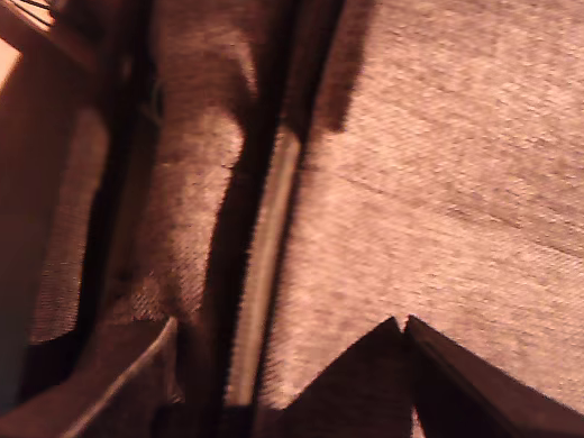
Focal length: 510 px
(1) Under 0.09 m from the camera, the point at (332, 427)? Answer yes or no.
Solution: no
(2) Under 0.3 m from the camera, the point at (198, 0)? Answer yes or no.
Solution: yes
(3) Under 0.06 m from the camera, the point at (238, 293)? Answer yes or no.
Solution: no
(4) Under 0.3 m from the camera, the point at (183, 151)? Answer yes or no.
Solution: yes
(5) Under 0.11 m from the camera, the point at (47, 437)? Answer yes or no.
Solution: yes
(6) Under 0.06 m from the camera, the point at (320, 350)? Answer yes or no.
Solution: no
